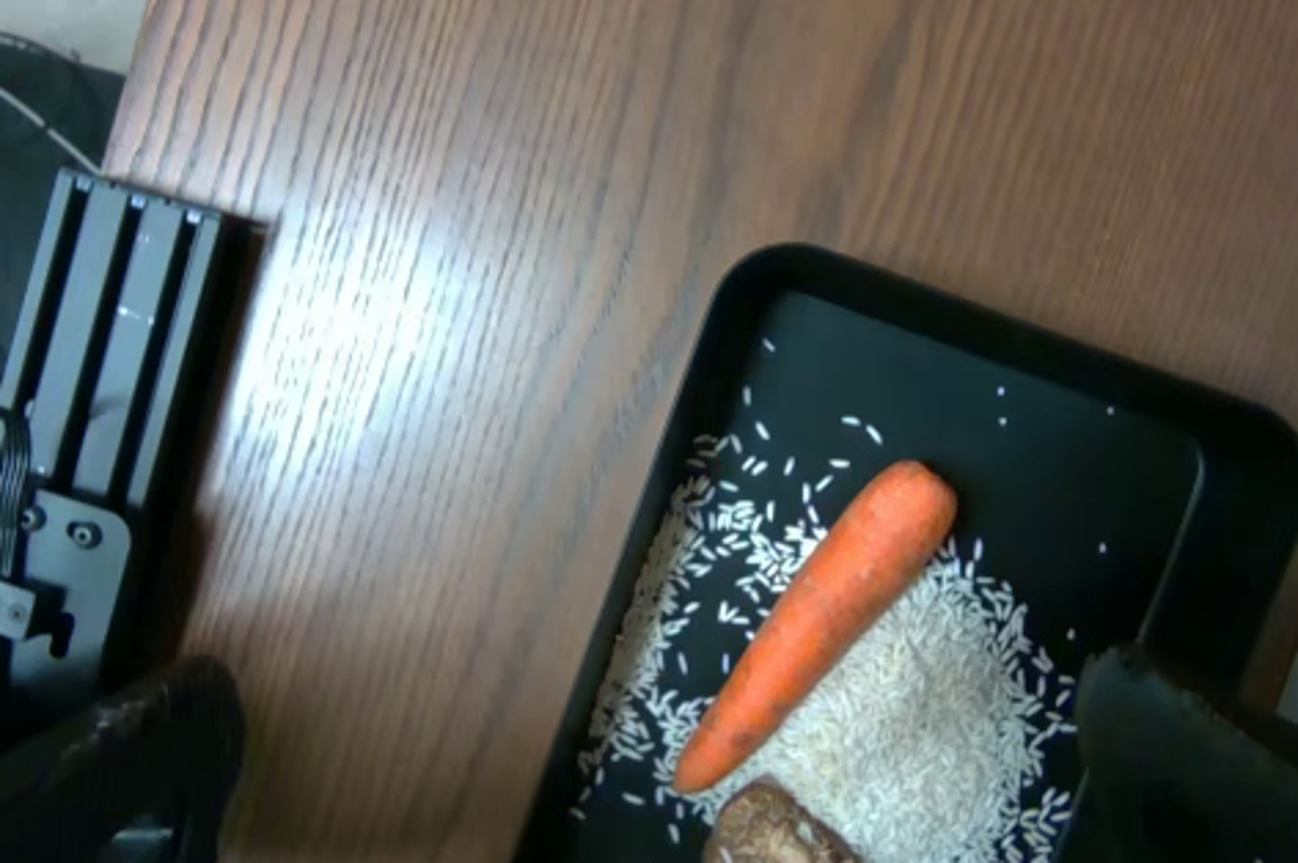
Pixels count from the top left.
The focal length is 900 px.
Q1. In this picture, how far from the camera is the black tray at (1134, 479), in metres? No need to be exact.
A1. About 0.30 metres

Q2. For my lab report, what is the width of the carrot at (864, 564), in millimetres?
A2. About 26 millimetres

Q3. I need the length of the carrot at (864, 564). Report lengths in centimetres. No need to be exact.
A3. About 13 centimetres

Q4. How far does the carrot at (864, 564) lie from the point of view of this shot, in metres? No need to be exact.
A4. About 0.28 metres

